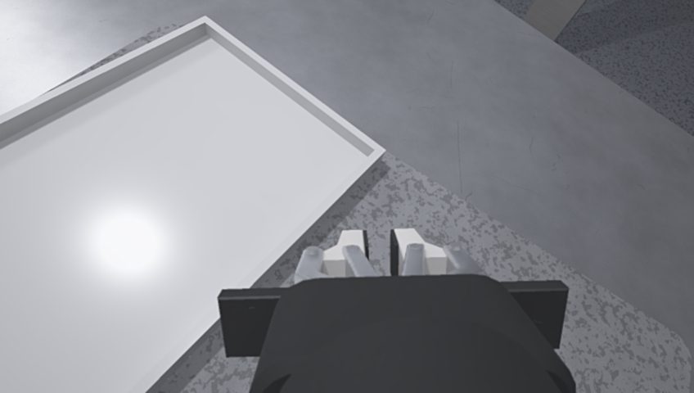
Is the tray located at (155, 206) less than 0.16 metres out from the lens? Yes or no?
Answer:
No.
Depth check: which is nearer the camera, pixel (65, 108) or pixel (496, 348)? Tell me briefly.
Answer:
That would be pixel (496, 348).
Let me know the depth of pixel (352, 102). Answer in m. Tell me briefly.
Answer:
Depth: 0.298 metres.
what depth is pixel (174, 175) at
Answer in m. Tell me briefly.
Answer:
The camera is 0.233 metres from pixel (174, 175).
